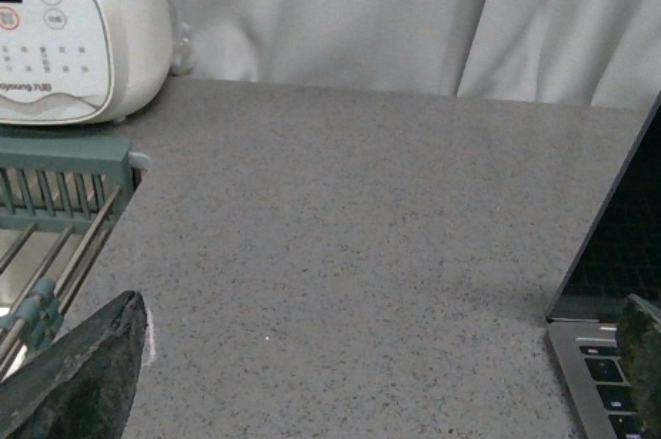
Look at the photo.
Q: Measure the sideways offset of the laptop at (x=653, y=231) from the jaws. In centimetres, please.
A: Maybe 16.6 centimetres right.
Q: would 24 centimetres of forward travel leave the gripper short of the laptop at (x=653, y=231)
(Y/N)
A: N
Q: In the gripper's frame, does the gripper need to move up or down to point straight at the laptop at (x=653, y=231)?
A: Go down.
